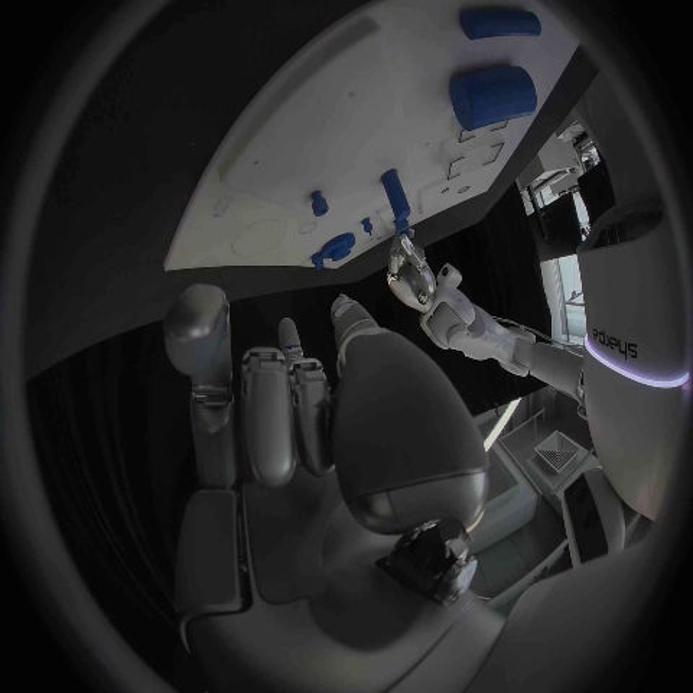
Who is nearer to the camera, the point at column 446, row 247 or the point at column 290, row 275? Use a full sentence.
Looking at the point at column 446, row 247 and the point at column 290, row 275, the camera sits closer to the point at column 290, row 275.

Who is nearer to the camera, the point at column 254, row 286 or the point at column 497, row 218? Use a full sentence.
Looking at the point at column 254, row 286 and the point at column 497, row 218, the camera sits closer to the point at column 254, row 286.

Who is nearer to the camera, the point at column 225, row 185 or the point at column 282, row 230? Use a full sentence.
Looking at the point at column 225, row 185 and the point at column 282, row 230, the camera sits closer to the point at column 225, row 185.

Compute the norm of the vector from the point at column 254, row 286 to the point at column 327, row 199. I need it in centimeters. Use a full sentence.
The distance of the point at column 254, row 286 from the point at column 327, row 199 is about 23.2 cm.

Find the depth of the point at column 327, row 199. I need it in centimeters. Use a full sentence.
The distance between the lens and the point at column 327, row 199 is 15.9 cm.

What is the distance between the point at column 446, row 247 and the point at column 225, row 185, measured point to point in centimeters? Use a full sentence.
As the crow flies, the point at column 446, row 247 to the point at column 225, row 185 is 154.4 cm.

